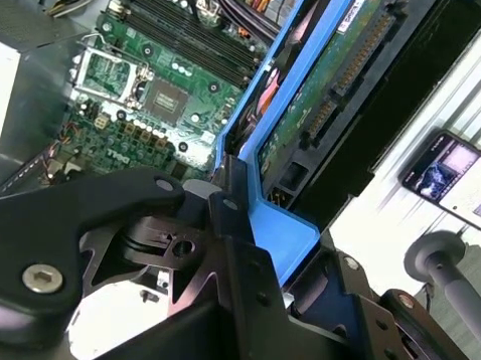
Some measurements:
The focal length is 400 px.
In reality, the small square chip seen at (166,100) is 0.040 m wide.
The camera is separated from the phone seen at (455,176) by 0.473 m.
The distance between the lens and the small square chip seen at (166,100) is 0.422 m.
